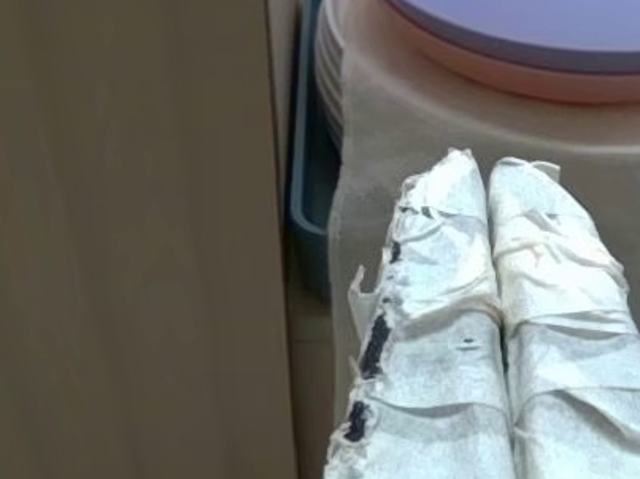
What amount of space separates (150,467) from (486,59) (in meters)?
0.235

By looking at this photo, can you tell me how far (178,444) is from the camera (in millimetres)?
464

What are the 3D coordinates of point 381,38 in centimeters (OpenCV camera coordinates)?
(2.8, -8.7, 45.3)

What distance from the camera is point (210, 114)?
344 millimetres

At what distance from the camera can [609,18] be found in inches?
18.38

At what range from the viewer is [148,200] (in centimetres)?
36.9

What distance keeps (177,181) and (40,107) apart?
0.168 ft

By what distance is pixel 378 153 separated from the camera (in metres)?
0.421

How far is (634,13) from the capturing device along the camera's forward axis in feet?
1.538

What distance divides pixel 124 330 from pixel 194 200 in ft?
0.242

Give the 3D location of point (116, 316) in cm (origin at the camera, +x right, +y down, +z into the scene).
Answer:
(-7.8, 3.0, 40.9)

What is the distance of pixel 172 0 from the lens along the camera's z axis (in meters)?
0.316

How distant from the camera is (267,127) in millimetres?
347

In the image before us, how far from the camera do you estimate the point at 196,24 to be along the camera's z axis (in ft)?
1.056

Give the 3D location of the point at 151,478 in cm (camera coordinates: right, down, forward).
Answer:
(-7.6, 11.0, 48.0)
